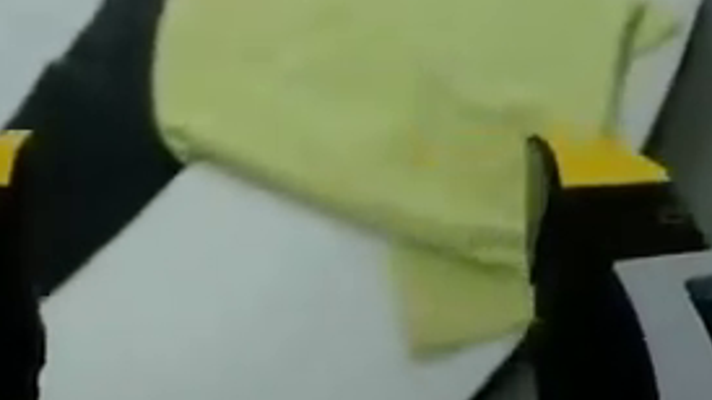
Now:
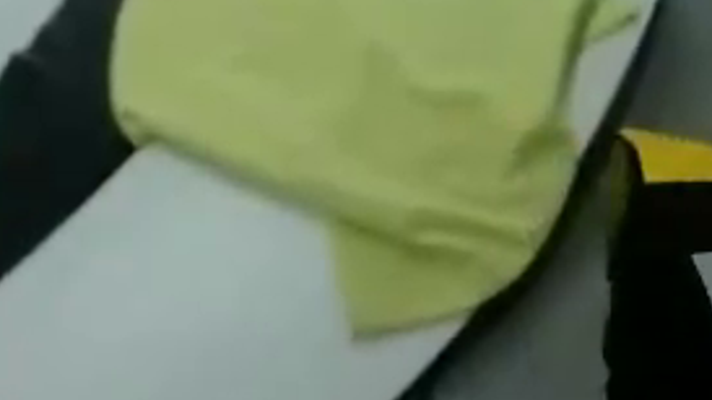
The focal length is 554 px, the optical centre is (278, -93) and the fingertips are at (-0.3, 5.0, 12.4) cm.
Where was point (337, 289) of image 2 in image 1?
[397, 306]
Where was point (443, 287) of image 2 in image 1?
[507, 302]
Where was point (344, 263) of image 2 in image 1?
[404, 281]
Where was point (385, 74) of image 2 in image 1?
[437, 88]
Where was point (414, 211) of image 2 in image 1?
[477, 229]
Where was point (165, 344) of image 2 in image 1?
[222, 366]
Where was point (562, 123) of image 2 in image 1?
[614, 137]
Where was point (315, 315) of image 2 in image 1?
[376, 332]
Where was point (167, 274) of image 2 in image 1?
[222, 294]
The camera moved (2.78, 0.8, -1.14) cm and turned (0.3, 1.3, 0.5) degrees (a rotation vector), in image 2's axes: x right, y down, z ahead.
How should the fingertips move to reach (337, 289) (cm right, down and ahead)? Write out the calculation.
Match in image 1: (397, 306)
Lens distortion: too large to triangulate
Estimated depth ≈ 24.2 cm
Right of the camera ≈ 3.1 cm
Down from the camera ≈ 20.3 cm
From the fingertips = (right, down, depth) − fingertips = (3.1, 20.3, 24.2) − (-0.3, 5.0, 12.4) = (3.4, 15.3, 11.8) cm
Between the fingers? no
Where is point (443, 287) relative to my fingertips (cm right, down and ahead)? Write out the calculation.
Match in image 1: (507, 302)
Lens distortion: too large to triangulate
Estimated depth ≈ 23.1 cm
Right of the camera ≈ 8.6 cm
Down from the camera ≈ 19.9 cm
From the fingertips = (right, down, depth) − fingertips = (8.6, 19.9, 23.1) − (-0.3, 5.0, 12.4) = (8.9, 14.9, 10.7) cm
Between the fingers? no
